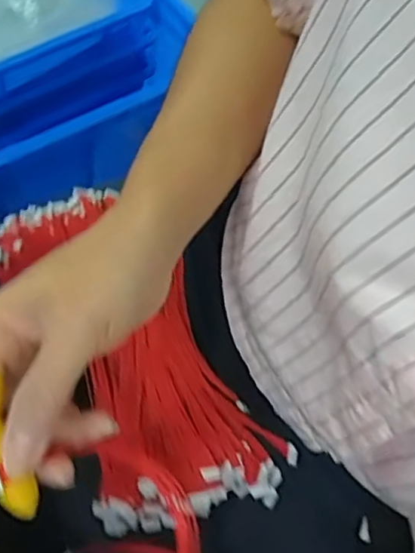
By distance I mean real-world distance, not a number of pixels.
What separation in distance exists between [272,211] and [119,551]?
0.212 metres

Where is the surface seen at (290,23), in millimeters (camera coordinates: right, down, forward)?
(50, -156, 361)

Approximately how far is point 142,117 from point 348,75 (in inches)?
20.08

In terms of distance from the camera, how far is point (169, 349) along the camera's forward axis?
0.409 meters

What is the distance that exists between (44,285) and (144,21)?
602mm

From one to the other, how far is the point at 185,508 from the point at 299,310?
13.2 cm

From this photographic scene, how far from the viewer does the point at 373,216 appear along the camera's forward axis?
25.6 centimetres

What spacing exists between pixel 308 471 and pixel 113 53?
0.576 meters

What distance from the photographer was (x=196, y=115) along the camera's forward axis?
1.145ft

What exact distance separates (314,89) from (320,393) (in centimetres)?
16.4

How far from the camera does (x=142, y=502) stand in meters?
0.375

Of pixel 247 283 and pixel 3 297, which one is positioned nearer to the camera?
pixel 3 297

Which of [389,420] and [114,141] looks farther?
[114,141]

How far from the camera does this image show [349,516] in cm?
37.5

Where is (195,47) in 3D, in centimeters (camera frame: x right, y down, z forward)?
(-0.9, -15.5, 38.9)

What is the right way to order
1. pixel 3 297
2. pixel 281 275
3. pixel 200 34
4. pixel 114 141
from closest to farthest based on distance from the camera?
pixel 3 297, pixel 281 275, pixel 200 34, pixel 114 141

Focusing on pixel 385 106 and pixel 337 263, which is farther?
pixel 337 263

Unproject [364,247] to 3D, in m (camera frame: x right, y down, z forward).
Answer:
(0.065, -0.013, 0.262)

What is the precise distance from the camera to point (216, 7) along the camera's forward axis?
38.9 centimetres

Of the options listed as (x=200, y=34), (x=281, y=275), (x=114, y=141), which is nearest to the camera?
(x=281, y=275)

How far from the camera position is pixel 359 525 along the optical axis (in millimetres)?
375

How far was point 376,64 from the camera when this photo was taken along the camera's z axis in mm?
241

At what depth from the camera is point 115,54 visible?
74.9 centimetres
